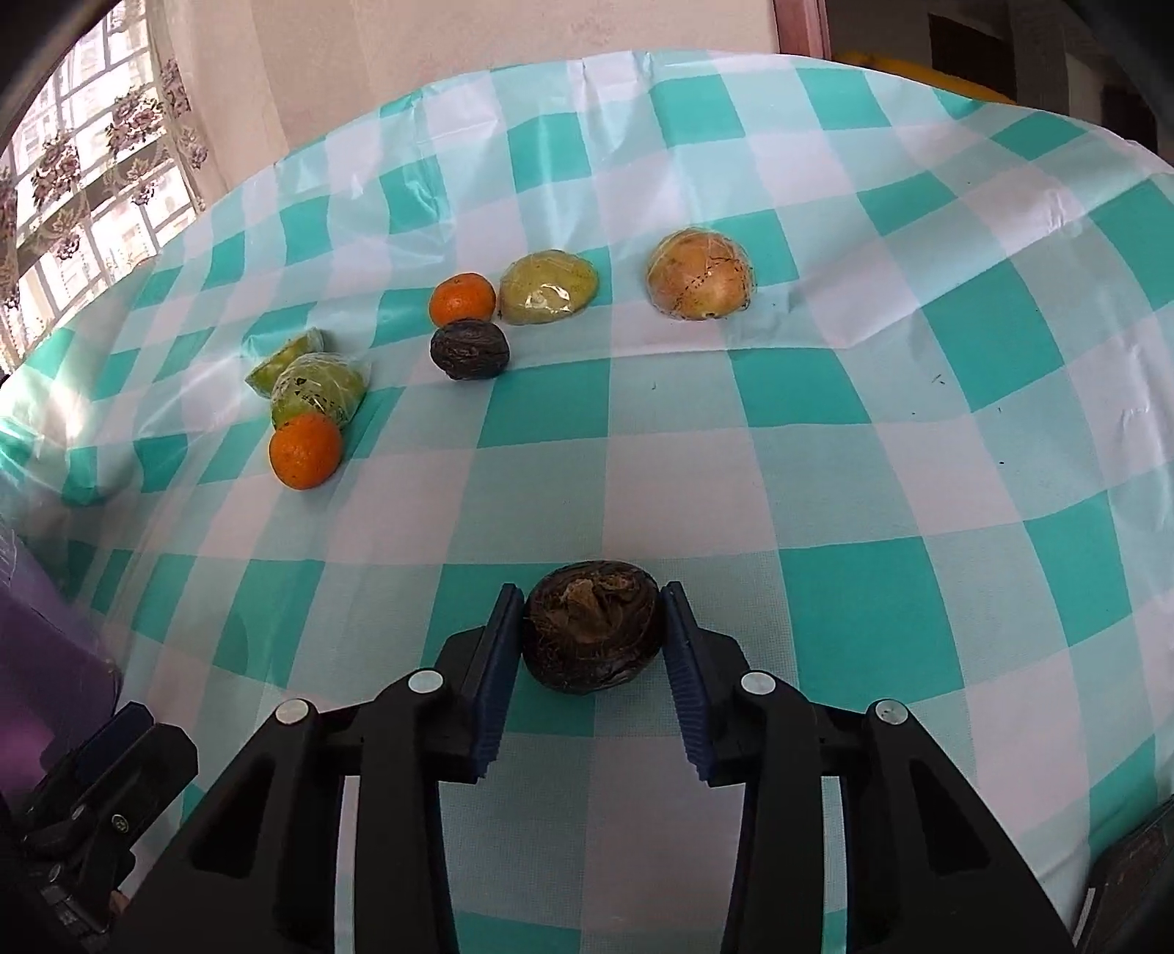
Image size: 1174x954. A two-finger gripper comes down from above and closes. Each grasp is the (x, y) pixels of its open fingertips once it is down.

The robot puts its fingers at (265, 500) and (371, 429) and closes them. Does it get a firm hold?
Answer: Yes

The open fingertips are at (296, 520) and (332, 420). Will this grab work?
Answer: No

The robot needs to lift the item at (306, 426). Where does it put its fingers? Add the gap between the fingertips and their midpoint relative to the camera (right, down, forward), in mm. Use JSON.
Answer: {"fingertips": [[271, 478], [365, 445]], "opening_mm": 62, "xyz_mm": [-136, -12, 193]}

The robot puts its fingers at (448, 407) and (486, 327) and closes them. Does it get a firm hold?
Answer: Yes

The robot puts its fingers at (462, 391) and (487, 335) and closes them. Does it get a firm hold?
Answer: Yes

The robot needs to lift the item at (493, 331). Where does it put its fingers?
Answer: [[417, 367], [544, 356]]

